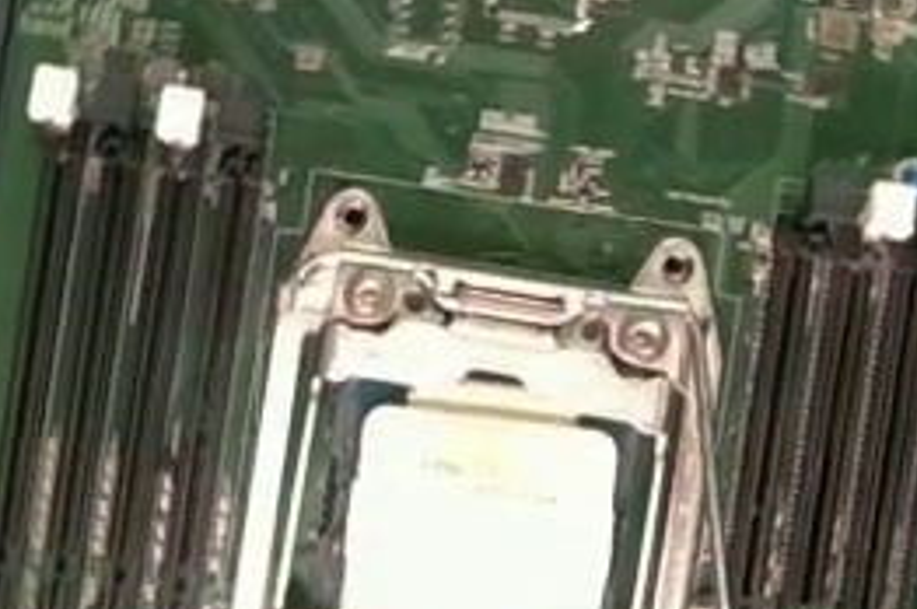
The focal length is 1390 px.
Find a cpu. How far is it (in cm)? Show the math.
Position in the image: (477, 526)
Endpoints: (348, 524), (609, 557)
Size in pixels = √((609 - 348)² + (557 - 524)²) = 263 px
Physical size ≈ 4.4 cm
Distance from the camera = focal length · physical size / size in pixels = 1390 · 4.4 / 263 = 23.3 cm
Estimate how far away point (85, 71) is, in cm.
24.0
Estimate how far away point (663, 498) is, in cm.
23.6
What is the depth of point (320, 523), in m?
0.236
